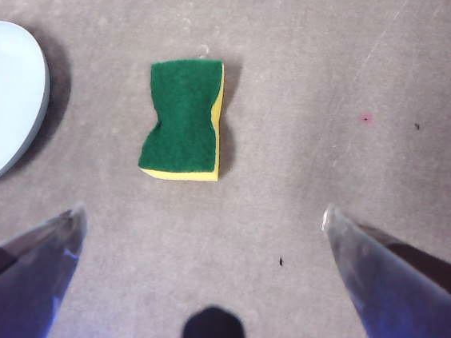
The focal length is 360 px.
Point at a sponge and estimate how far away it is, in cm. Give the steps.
Location: (183, 120)
Opposite edges: (178, 179), (185, 60)
Apparent size = √((185 − 178)² + (179 − 60)²) = 119 px
Real size ≈ 10.3 cm
Depth = focal length × real size / apparent size = 360 × 10.3 / 119 = 31.2 cm
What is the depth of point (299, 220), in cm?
28.5
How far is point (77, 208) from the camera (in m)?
0.340
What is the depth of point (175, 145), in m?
0.297
